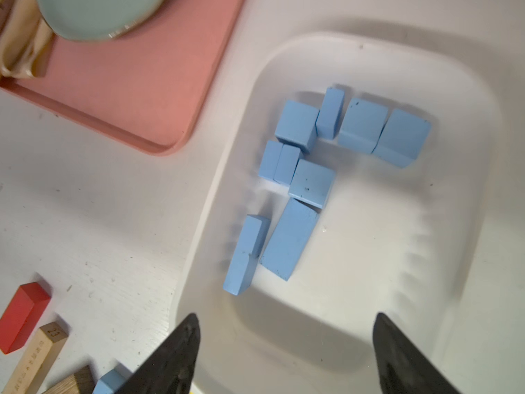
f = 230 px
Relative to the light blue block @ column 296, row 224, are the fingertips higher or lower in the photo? lower
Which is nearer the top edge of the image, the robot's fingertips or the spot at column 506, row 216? the spot at column 506, row 216
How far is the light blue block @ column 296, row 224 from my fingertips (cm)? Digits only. 10.7
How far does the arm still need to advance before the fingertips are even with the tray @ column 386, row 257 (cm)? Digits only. 9.1
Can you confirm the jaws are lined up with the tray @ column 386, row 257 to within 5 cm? no
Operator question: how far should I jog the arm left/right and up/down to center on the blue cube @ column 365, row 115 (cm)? right: 6.0 and up: 5.6
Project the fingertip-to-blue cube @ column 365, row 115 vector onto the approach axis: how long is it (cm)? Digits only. 12.5
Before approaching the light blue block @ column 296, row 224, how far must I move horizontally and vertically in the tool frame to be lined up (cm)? right: 0.7 and down: 2.4
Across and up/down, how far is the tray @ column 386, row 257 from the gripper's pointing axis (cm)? right: 8.3 and down: 4.6
